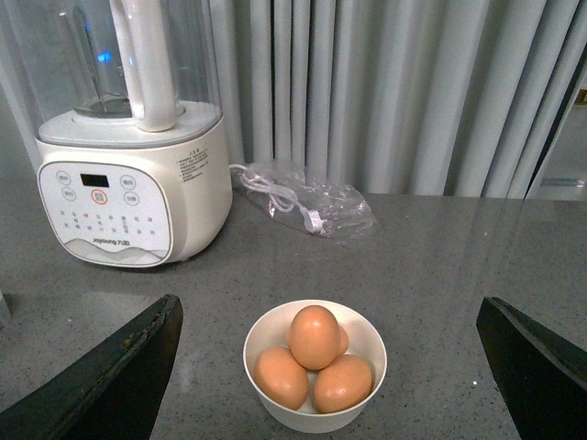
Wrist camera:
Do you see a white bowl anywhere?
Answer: yes
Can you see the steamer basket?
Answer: no
